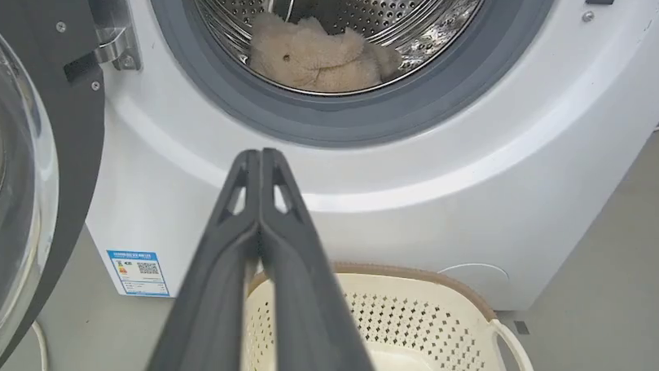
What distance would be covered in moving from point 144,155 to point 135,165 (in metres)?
0.02

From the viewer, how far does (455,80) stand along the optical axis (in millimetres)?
397

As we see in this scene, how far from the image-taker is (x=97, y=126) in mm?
313

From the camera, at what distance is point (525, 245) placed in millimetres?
524

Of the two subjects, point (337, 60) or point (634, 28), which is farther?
point (337, 60)

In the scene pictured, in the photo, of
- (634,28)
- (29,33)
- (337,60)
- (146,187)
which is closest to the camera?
(29,33)

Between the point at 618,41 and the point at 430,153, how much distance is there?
18.7 centimetres

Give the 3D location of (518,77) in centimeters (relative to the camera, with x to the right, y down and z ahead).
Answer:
(17.4, -10.1, 38.5)

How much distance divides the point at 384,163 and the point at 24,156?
0.34 meters

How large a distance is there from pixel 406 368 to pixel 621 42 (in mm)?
456

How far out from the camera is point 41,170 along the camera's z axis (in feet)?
0.68

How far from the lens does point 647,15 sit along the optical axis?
1.093 feet

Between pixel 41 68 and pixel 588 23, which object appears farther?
pixel 588 23

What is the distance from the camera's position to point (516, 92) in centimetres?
39.5

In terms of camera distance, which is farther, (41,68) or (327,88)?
(327,88)

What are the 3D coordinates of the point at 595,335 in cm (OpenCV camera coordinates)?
(38.3, 21.6, 65.4)

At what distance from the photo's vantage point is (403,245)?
0.52 meters

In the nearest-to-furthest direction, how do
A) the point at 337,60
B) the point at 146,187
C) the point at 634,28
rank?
the point at 634,28 → the point at 146,187 → the point at 337,60

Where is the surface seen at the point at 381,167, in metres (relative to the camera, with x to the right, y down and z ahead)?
(0.055, -0.020, 0.451)

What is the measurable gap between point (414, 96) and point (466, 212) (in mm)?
148

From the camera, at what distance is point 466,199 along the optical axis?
1.519 ft

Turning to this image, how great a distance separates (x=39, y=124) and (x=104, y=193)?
27.1cm

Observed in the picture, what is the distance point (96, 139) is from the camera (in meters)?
0.32
